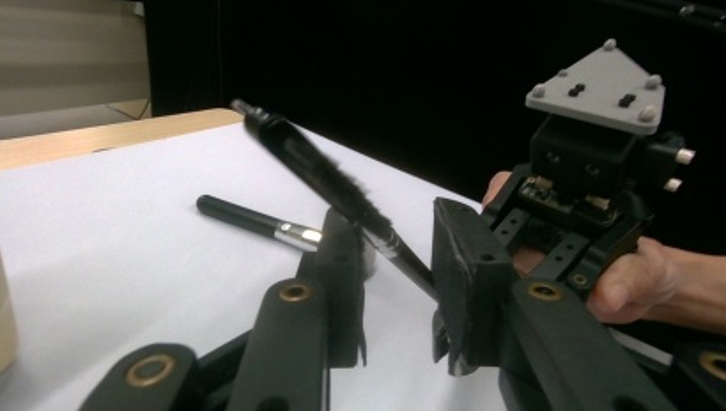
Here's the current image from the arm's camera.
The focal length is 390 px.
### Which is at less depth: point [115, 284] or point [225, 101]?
point [115, 284]

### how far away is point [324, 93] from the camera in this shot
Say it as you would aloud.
one hundred sixteen centimetres

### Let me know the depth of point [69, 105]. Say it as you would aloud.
one hundred thirty-nine centimetres

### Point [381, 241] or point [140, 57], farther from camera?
point [140, 57]

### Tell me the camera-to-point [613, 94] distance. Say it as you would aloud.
eighteen centimetres

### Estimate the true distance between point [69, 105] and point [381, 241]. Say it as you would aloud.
one hundred seventy-three centimetres

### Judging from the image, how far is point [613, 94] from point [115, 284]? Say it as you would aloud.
thirty-one centimetres

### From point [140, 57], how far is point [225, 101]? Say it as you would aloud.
forty-six centimetres

